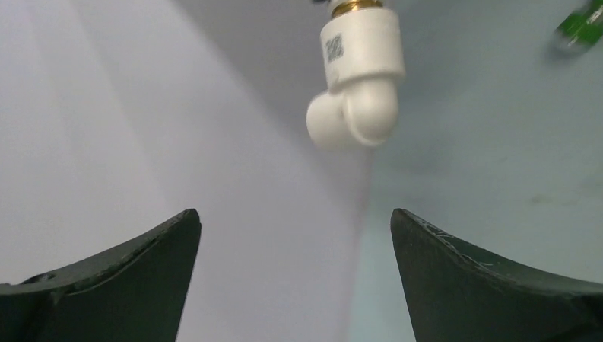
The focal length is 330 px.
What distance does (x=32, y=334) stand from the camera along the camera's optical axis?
5.5 cm

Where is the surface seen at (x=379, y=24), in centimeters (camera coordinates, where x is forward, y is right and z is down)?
(14.3, 3.4, -6.4)

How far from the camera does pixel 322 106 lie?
16.2 centimetres

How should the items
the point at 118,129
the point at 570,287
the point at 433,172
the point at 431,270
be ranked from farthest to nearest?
1. the point at 118,129
2. the point at 433,172
3. the point at 431,270
4. the point at 570,287

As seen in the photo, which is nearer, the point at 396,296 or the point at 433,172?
the point at 433,172

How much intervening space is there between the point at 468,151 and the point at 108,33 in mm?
715

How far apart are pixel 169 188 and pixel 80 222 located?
187 mm

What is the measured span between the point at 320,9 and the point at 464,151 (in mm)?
493

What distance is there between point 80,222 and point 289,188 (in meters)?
0.447

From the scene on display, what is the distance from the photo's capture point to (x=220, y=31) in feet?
2.377

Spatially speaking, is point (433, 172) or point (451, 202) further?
point (433, 172)

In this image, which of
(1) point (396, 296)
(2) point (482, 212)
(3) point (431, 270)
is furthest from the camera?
(1) point (396, 296)

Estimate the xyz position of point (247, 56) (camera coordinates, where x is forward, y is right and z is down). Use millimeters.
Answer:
(742, -123, -259)

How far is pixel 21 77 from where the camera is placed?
0.625m

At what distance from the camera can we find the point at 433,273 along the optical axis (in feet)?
0.328

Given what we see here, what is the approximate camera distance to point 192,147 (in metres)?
0.720

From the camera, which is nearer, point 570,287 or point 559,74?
point 570,287

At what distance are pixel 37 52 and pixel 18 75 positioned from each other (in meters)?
0.057

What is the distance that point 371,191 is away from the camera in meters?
0.770

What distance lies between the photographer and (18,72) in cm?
62.4

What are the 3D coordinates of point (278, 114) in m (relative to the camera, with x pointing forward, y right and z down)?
(0.767, -0.054, -0.131)

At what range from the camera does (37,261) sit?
64.6cm

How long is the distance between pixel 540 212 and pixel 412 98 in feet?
1.133
